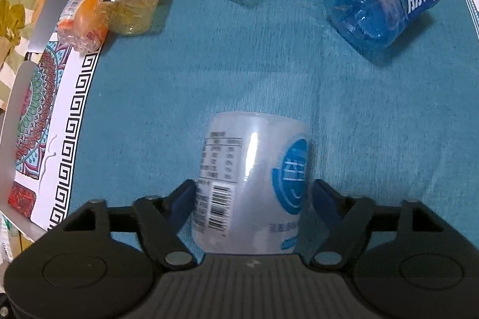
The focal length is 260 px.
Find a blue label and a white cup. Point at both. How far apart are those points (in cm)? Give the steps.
Blue label: at (287, 178), depth ≈ 11.7 cm
White cup: at (251, 183), depth ≈ 11.4 cm
Offset across the image ≈ 1.7 cm
Depth offset = 11.7 − 11.4 = 0.3 cm
Total distance = √(offset across the image² + depth offset²) = √(1.7² + 0.3²) = 1.7 cm
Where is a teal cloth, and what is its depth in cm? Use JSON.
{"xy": [401, 121], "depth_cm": 16.4}
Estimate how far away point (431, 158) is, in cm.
15.3
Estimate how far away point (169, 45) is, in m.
0.22
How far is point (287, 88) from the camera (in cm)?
18.7
